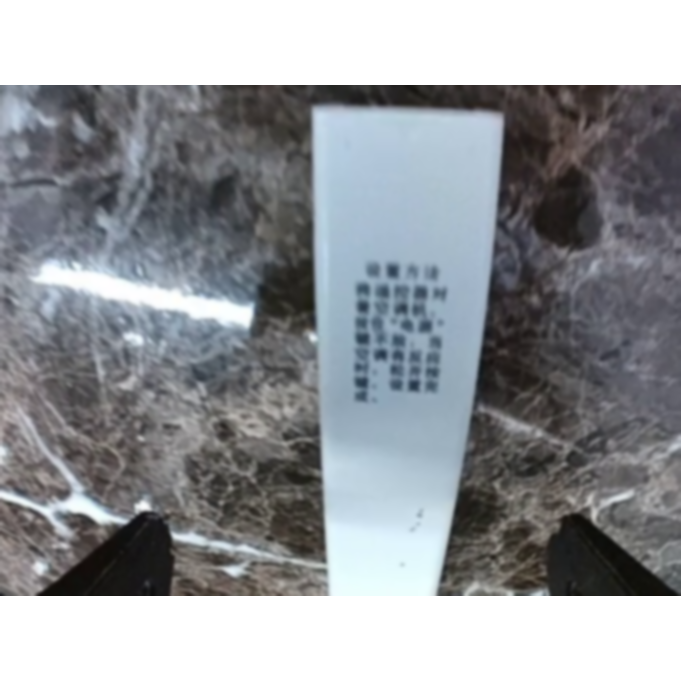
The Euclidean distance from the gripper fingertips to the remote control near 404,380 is 38 mm.
